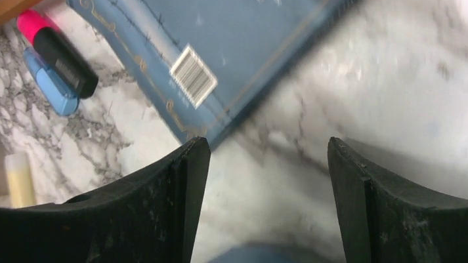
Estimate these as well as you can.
the pink-and-black marker at (56, 51) width across	0.03 metres
the pink-and-black marker at (56, 51) z-depth	0.24 metres
measured distance the dark blue-grey paperback book at (209, 15) to the pink-and-black marker at (56, 51)	0.17 metres
estimated depth of the dark blue-grey paperback book at (209, 15)	0.16 metres
